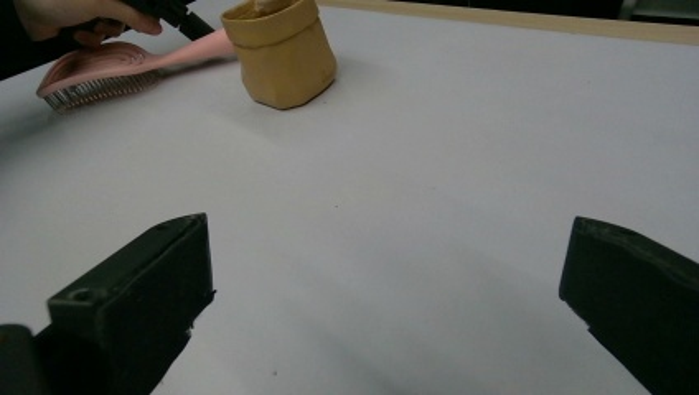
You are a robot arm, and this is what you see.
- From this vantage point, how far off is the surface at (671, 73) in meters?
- 0.265 m
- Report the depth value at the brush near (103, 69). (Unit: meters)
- 0.371 m
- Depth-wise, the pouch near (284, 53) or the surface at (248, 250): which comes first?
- the surface at (248, 250)
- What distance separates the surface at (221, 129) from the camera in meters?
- 0.308 m
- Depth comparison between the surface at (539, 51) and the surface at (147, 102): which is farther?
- the surface at (147, 102)
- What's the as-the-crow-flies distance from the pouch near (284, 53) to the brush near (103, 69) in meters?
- 0.227 m
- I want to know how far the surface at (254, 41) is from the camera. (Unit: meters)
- 0.269 m
